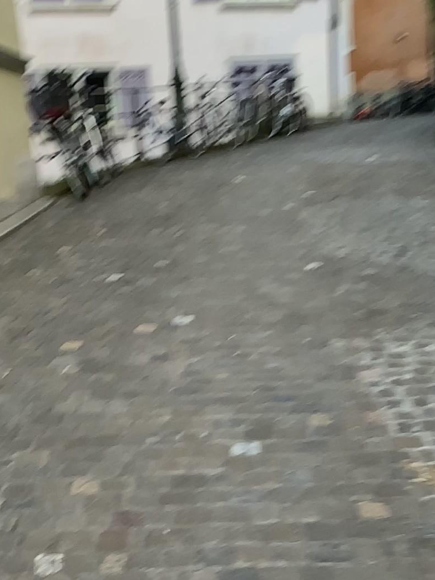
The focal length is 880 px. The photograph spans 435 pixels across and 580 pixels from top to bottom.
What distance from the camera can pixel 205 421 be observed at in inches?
123

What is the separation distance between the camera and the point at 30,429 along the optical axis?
10.2 ft

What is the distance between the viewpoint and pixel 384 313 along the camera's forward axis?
14.1ft

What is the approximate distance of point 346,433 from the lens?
2.96 m

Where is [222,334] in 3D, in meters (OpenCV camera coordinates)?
(0.02, 0.20, 4.06)

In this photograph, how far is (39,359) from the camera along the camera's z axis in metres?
3.84

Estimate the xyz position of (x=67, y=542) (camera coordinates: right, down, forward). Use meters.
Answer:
(-0.41, 0.69, 2.36)

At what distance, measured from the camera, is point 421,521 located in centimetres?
239

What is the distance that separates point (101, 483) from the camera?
2686 mm

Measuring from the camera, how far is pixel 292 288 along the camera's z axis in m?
4.79

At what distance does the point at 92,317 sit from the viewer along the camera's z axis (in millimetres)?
4388

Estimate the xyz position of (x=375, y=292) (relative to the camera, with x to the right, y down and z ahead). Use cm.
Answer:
(82, 1, 465)
